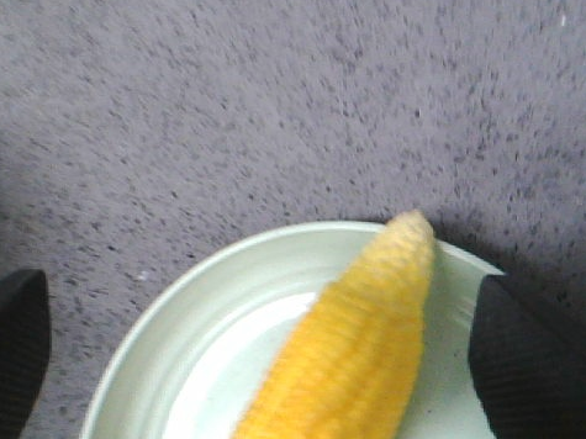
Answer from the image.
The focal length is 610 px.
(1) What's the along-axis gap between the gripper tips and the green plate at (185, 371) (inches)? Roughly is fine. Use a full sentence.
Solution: In the gripper's forward direction, the gap from the tips to the green plate at (185, 371) measures 4in.
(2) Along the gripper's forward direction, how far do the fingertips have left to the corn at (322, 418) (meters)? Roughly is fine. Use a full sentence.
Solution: Along where the gripper points, the separation between its tips and the corn at (322, 418) is 0.05m.
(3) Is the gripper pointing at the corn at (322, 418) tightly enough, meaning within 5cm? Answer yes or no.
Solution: no
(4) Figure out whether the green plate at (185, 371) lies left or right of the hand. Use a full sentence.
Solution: With the gripper as reference, the green plate at (185, 371) sits to the left.
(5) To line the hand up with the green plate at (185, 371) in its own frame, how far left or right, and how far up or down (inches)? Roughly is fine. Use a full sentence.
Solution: To line the gripper up with the green plate at (185, 371) in its own frame, it should move 1in to the left and 4in down.
